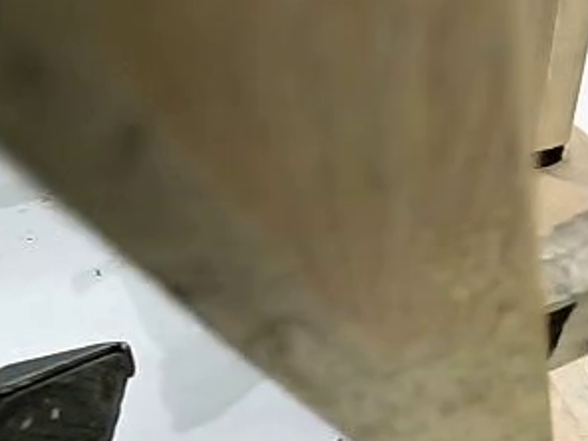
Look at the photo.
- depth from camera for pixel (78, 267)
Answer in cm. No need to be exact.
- 32 cm.
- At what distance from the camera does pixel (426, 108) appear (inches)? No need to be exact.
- 2 in.
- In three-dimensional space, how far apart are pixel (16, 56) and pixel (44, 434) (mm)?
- 52 mm.
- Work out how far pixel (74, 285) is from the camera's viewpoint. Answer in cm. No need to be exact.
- 31 cm.
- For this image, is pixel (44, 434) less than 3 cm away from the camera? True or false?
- False.
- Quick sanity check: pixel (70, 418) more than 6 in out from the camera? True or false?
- False.
